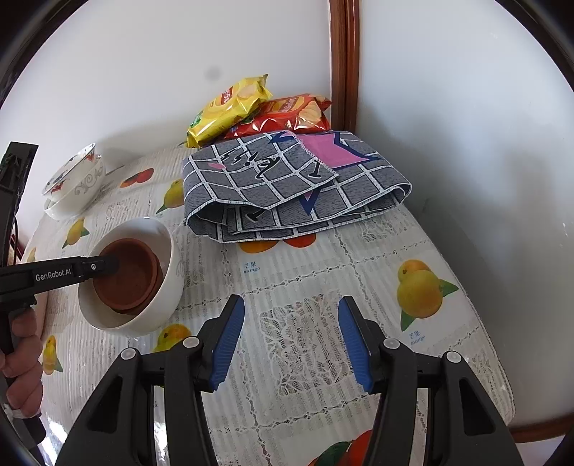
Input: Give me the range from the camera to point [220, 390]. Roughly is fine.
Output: Looking through the camera, point [220, 390] is about 0.15 m away.
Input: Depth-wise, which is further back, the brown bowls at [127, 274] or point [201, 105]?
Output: Checking the brown bowls at [127, 274] against point [201, 105], the farther from the camera turns out to be point [201, 105].
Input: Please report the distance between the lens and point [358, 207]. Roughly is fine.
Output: The photo places point [358, 207] at a depth of 0.22 m.
